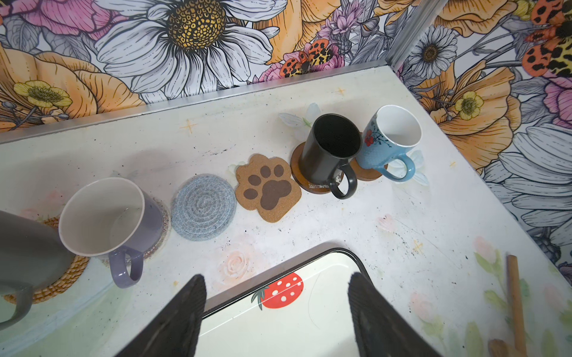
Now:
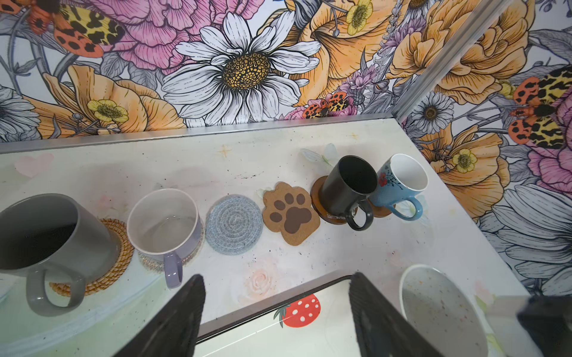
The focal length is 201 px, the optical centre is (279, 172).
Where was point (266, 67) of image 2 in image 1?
[221, 16]
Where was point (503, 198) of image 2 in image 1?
[512, 143]
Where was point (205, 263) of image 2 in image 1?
[173, 252]
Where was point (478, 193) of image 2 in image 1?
[483, 141]
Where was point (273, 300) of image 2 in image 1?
[250, 282]
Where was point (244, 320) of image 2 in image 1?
[219, 307]
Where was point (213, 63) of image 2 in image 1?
[151, 18]
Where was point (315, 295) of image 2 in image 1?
[297, 273]
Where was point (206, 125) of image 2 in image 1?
[168, 98]
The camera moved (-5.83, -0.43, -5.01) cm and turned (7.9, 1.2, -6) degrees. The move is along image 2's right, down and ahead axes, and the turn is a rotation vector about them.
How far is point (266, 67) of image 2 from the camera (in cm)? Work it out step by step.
Same point in image 1: (221, 16)
Lens distortion: small, but non-square pixels can throw off triangulation
Estimated depth ≈ 43.9 cm
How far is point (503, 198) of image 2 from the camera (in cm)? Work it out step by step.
Same point in image 1: (512, 143)
Lens distortion: small
With the camera's turn undone = (512, 143) rotated by (-7.9, -1.2, 6) degrees = (502, 195)
Shift in y = 195 - 198 = -3 px, too small to triangulate
Estimated depth ≈ 51.7 cm
